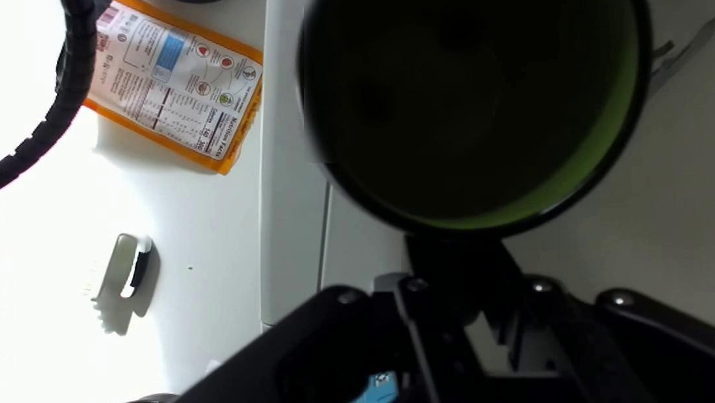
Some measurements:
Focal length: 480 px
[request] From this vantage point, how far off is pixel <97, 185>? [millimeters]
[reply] approx. 570 millimeters
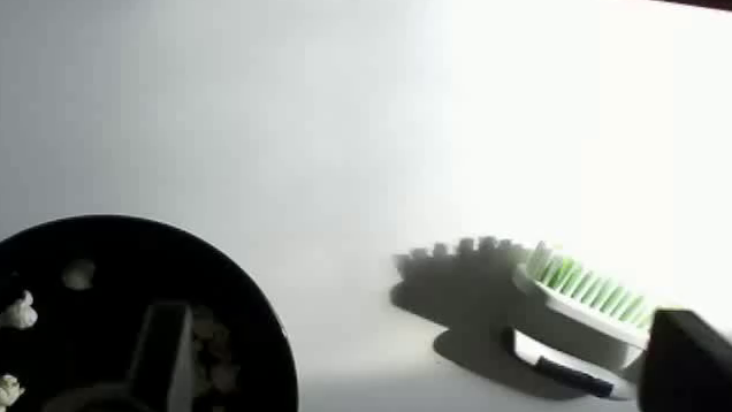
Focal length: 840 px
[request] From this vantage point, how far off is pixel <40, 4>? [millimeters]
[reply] approx. 405 millimeters
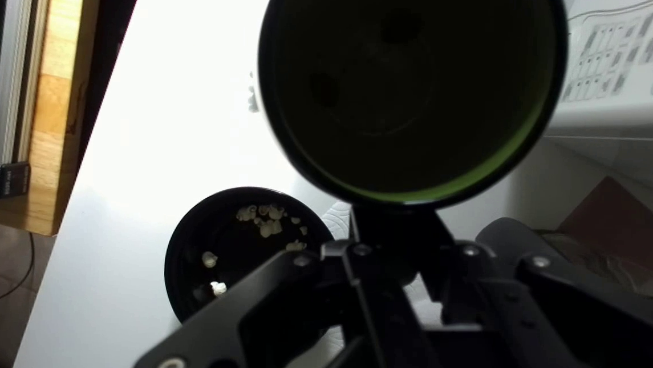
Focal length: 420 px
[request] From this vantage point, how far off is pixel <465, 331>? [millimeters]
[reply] approx. 96 millimeters
